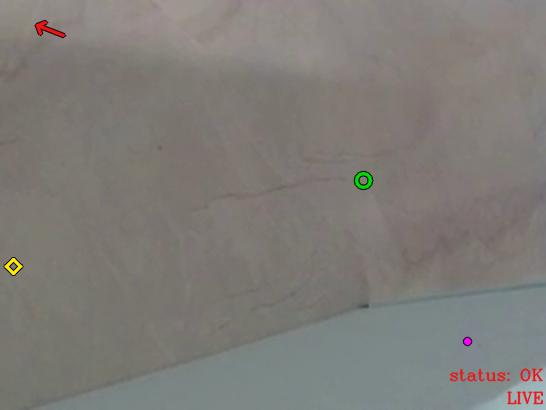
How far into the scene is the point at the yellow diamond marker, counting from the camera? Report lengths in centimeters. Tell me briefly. Estimated at 16.6 cm.
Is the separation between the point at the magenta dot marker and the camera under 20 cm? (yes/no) yes
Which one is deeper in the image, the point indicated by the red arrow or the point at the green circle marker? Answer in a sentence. It's the point at the green circle marker.
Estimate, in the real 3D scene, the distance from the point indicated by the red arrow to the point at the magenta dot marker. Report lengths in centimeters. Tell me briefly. 11.7 cm
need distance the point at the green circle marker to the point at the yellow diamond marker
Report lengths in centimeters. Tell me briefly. 14.2 cm or so.
